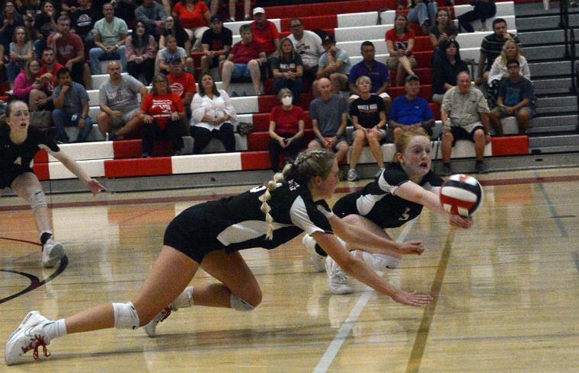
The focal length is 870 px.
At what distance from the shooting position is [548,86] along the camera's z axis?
1473 cm

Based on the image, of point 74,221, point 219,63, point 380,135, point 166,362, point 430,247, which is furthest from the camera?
point 219,63

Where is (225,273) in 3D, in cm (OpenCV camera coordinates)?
(-36, 49, 496)

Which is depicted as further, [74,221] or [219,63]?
[219,63]

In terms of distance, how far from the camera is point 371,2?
1707 centimetres

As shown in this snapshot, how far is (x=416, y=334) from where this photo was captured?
4.64 meters

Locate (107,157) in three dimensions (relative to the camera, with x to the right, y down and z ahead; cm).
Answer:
(-300, -48, 1443)

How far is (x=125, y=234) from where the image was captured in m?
9.29

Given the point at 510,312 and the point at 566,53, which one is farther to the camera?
the point at 566,53

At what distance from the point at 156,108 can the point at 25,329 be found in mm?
9725

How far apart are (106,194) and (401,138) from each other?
8.85 meters

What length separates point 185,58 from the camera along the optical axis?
1556cm

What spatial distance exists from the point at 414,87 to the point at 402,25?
6.73ft

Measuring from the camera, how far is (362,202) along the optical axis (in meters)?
6.08

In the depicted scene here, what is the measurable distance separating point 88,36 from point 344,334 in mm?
12982

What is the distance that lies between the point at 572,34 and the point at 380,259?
10139 mm

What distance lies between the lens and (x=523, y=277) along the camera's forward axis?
5.86m

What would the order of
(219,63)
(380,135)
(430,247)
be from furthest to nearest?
(219,63)
(380,135)
(430,247)

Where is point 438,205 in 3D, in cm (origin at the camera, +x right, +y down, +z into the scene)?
(90, 11, 530)

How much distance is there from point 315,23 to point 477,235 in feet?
31.9

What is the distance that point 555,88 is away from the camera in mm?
14714

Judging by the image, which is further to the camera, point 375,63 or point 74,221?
point 375,63

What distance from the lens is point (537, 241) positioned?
7.18m
